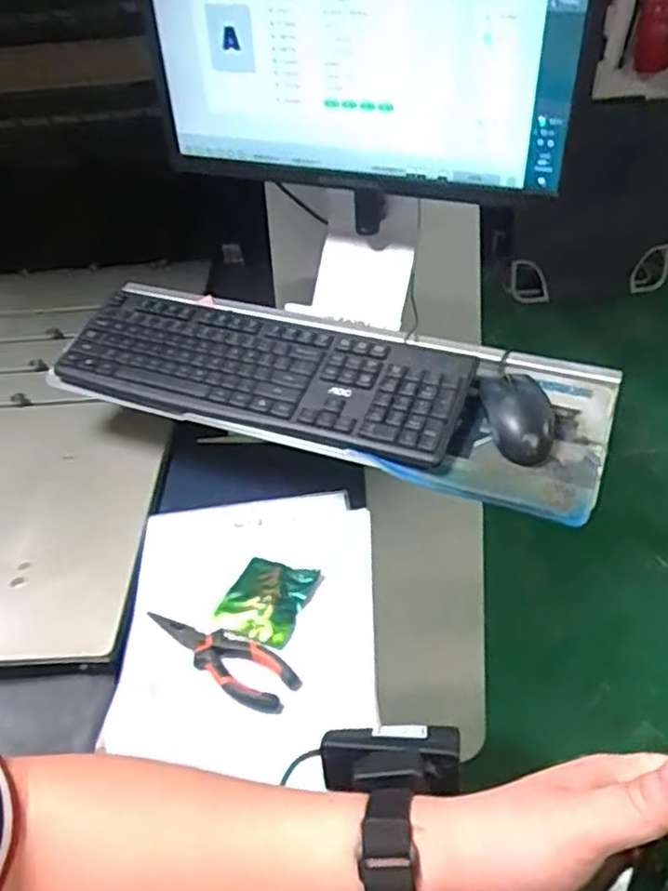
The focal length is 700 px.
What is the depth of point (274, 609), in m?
0.652
